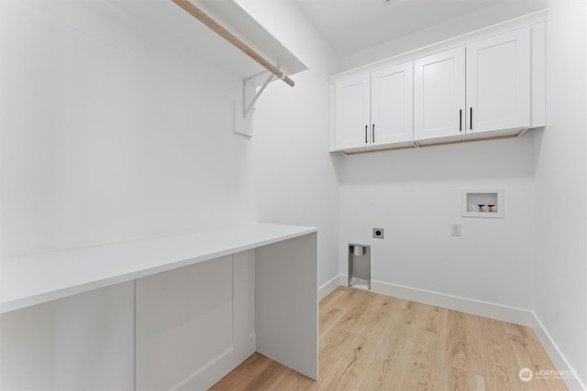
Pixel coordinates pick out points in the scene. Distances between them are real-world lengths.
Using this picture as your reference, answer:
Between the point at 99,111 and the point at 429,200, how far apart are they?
2.28 metres

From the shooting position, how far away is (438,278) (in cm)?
206

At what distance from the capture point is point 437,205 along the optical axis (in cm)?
208

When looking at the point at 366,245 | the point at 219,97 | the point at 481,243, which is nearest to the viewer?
the point at 219,97

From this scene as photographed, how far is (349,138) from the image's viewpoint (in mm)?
2250

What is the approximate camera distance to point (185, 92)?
1076 mm

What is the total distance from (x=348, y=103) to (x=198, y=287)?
197 centimetres

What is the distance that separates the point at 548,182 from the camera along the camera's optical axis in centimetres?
147

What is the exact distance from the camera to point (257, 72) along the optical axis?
1272 millimetres

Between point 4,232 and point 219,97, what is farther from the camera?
point 219,97

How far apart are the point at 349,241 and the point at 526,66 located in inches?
72.9

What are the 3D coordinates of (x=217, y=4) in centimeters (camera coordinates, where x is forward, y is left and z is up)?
(81, 25, 64)

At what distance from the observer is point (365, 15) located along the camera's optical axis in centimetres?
202

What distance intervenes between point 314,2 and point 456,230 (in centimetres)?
216

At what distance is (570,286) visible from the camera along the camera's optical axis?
119cm

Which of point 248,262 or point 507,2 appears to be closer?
point 248,262

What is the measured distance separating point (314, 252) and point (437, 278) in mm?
1457

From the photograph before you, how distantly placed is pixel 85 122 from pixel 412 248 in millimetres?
2344

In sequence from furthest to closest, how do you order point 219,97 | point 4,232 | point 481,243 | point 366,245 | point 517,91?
point 366,245, point 481,243, point 517,91, point 219,97, point 4,232

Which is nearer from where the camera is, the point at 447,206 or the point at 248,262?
the point at 248,262

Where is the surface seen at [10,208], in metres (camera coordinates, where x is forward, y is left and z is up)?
(0.64, 0.75, -0.03)

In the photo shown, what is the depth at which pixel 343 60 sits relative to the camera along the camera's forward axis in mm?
2615

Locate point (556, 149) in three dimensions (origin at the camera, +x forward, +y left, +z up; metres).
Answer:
(1.37, -1.48, 0.26)
